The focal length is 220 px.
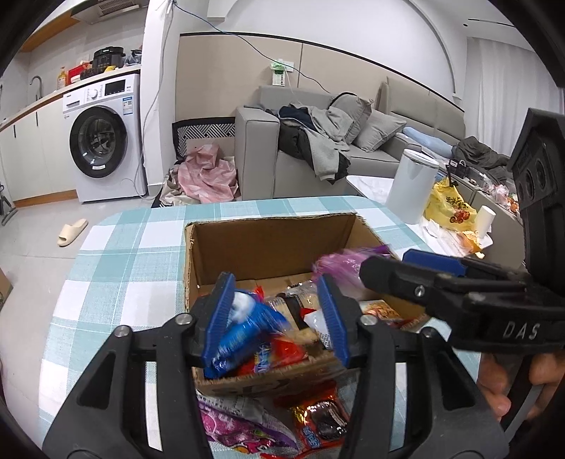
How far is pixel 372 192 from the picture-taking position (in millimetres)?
825

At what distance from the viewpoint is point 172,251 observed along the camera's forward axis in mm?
333

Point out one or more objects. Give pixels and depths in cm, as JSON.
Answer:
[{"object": "open cardboard box", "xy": [268, 244], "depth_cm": 25.5}, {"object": "blue Oreo pack", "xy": [244, 328], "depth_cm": 15.0}, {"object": "white bin", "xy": [410, 184], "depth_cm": 62.4}]

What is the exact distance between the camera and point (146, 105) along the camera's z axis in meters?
1.003

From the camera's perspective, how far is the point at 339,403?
0.150 meters

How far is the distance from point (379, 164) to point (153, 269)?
1.554 metres

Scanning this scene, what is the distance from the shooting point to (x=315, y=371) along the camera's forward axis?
12.3 centimetres

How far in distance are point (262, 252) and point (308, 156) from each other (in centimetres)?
102.3

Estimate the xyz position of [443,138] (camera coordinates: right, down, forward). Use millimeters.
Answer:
(2302, -1139, 2172)

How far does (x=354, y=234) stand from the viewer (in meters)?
0.270

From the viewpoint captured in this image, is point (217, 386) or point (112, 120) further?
point (112, 120)

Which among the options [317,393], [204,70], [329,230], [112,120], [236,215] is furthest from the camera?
[204,70]

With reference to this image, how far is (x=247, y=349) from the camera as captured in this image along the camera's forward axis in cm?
14.4

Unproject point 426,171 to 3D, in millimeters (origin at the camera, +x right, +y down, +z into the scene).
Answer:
(489, -165, 573)

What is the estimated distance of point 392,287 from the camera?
0.106 meters

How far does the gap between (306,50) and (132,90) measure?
144.5 centimetres

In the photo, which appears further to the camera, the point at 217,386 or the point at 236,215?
the point at 236,215

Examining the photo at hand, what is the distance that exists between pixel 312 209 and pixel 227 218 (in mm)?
191
